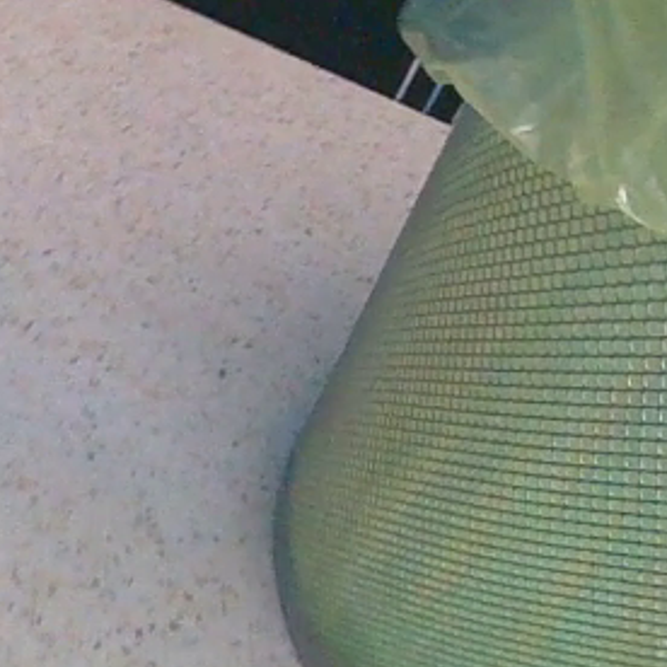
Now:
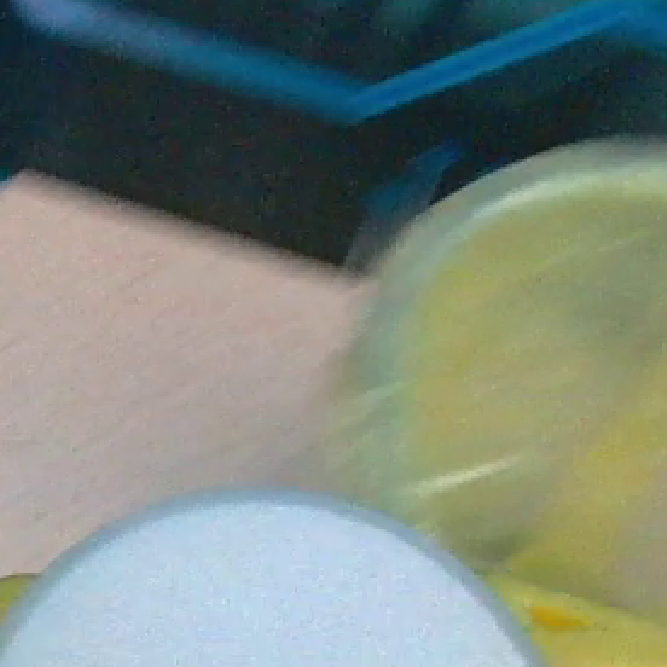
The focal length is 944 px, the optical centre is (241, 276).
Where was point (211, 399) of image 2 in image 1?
[218, 192]
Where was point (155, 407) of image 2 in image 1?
[149, 187]
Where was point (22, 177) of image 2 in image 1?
out of view
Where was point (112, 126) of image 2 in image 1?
out of view
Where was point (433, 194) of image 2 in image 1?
out of view
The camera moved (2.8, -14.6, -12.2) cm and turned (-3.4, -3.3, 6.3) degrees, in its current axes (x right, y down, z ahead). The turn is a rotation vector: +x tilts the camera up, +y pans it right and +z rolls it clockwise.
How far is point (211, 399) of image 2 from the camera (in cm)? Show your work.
Match in image 1: (218, 192)
Lens distortion: small
With the camera's turn undone = (218, 192) rotated by (3.4, 3.3, -6.3) degrees = (260, 135)
Disparity in y = 135 - 399 = -264 px
Pixels from centre = 135 - 276 = -141 px
Depth = (focal length * move down - pixels from centre * move ahead) / disparity = (944 * (-14.6) - (-141) * (-12.2)) / (-264) = (-13782.4 - 1720.2) / (-264) = -15502.6 / (-264) = 58.7 cm
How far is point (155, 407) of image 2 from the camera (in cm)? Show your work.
Match in image 1: (149, 187)
Lens distortion: small
With the camera's turn undone = (149, 187) rotated by (3.4, 3.3, -6.3) degrees = (191, 138)
Disparity in y = 138 - 407 = -269 px
Pixels from centre = 138 - 276 = -138 px
Depth = (focal length * move down - pixels from centre * move ahead) / disparity = (944 * (-14.6) - (-138) * (-12.2)) / (-269) = (-13782.4 - 1683.6) / (-269) = -15466 / (-269) = 57.5 cm
